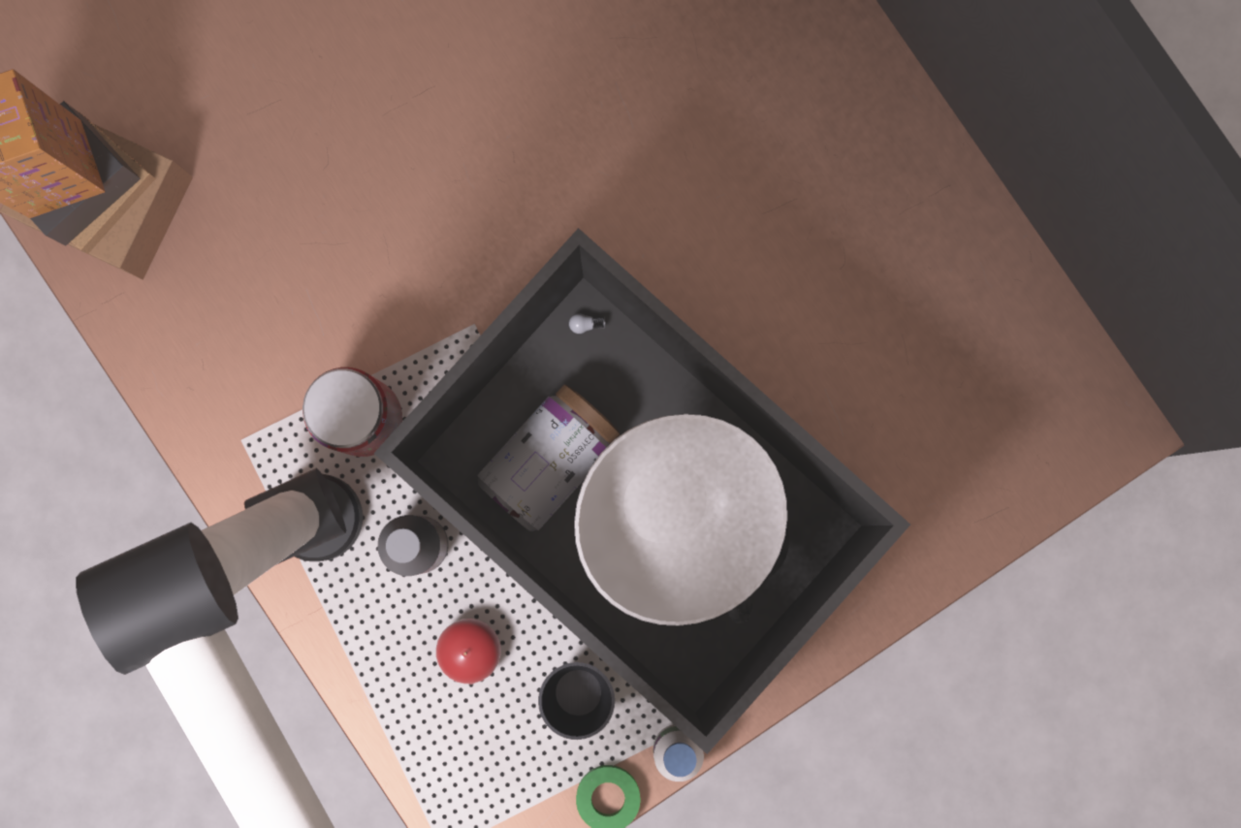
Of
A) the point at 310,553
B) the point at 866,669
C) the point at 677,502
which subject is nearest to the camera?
the point at 677,502

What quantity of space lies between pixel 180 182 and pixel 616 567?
1.883 feet

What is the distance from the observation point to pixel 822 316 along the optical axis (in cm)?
185.8

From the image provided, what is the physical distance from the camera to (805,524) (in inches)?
72.49

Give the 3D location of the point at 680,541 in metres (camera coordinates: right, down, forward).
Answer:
(0.053, 0.113, 1.693)

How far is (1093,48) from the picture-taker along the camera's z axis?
1445 mm

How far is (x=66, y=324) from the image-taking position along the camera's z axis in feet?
8.537

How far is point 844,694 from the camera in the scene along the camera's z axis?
8.447 ft

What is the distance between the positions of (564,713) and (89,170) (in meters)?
0.661

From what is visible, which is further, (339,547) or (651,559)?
(339,547)

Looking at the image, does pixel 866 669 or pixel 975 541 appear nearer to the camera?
pixel 975 541

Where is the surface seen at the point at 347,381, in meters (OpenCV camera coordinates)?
(-0.243, -0.029, 1.704)

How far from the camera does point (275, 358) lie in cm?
185.5

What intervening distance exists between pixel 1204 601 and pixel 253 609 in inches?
50.52

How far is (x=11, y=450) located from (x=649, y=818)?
995mm

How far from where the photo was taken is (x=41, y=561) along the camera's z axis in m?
2.583

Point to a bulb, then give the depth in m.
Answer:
[585, 323], 1.835 m

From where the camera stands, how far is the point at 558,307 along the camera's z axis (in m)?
1.853
